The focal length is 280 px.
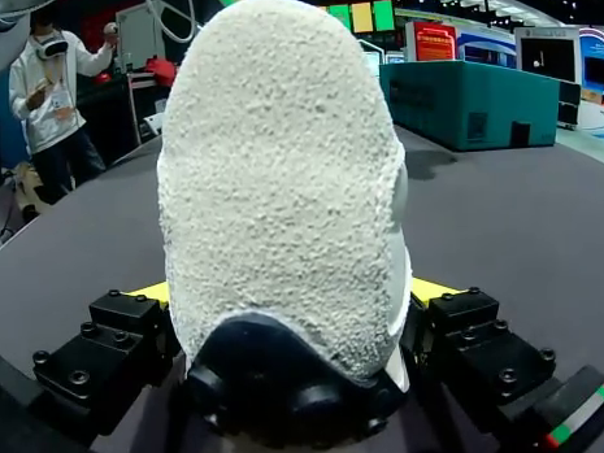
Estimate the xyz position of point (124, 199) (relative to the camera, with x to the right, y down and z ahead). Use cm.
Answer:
(-22.1, -2.6, 29.0)

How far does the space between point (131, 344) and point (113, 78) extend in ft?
7.45

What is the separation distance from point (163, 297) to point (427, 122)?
0.50 m

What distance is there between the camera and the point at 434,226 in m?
0.20

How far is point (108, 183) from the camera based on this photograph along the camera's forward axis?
1.154 feet

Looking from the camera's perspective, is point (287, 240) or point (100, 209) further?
point (100, 209)

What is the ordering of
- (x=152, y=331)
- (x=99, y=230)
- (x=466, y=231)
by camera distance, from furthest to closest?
1. (x=99, y=230)
2. (x=466, y=231)
3. (x=152, y=331)

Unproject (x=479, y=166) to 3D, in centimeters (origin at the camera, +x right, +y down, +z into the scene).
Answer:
(24.1, -7.0, 30.9)

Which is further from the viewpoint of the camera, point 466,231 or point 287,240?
point 466,231

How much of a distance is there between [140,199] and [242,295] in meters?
0.30

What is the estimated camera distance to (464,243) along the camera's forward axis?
0.587 feet

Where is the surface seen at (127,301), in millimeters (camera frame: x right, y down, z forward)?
(-55, 27, 74)

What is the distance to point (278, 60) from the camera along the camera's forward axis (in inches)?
1.94

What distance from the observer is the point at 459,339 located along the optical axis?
6.4cm

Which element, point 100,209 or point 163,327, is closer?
point 163,327

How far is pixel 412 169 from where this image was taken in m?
0.32

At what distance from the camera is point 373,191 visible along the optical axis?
5.5 cm

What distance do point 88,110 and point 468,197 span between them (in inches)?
92.60

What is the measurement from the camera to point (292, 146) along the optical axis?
53mm

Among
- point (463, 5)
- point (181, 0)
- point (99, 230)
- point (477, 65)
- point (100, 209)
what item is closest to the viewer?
point (99, 230)

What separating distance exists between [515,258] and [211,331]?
196mm

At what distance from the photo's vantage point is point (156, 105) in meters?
1.92

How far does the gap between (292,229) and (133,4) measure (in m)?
5.63
